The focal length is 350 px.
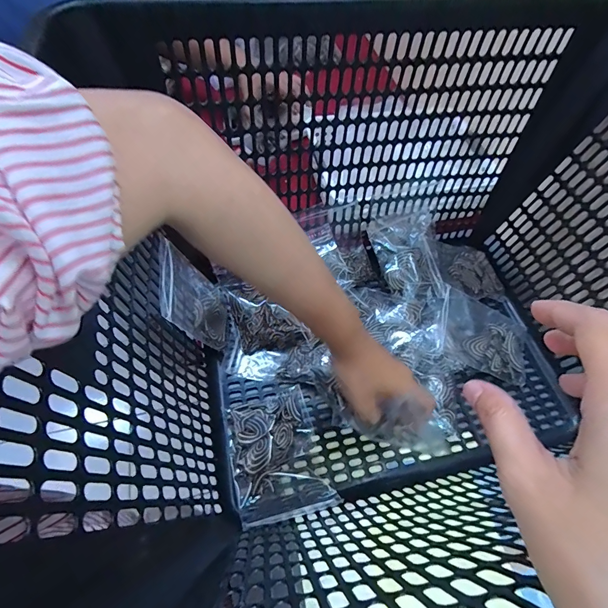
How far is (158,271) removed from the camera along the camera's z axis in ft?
1.139

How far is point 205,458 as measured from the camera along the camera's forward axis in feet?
1.145

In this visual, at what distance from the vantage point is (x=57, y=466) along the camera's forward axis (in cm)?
15.5

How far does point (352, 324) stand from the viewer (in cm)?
27.3

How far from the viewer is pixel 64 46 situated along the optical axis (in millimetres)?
248

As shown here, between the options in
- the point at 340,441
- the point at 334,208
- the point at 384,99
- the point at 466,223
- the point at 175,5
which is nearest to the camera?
the point at 175,5

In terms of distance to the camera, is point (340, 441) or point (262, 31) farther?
point (340, 441)

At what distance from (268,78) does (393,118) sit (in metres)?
0.149

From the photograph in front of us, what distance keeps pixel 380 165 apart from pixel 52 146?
391mm

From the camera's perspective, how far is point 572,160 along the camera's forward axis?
1.392ft

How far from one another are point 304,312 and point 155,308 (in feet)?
0.511

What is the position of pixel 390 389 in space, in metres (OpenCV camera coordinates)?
(0.076, 0.076, 0.307)

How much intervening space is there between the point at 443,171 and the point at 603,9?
19.7 centimetres

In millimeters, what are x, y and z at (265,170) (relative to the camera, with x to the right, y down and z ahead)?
(-45, -155, 405)

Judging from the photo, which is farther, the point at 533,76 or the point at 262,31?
the point at 533,76

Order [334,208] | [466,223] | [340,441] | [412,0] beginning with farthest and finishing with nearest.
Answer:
1. [466,223]
2. [334,208]
3. [340,441]
4. [412,0]

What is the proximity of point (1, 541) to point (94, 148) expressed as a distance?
0.140m

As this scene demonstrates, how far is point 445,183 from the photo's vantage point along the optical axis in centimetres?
48.1

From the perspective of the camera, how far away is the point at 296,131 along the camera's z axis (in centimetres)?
37.8

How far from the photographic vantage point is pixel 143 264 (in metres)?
0.318

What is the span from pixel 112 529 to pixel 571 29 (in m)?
0.570

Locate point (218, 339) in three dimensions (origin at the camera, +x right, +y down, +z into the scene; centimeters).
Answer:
(-10.7, 4.4, 43.3)

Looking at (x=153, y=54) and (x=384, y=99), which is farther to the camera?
(x=384, y=99)
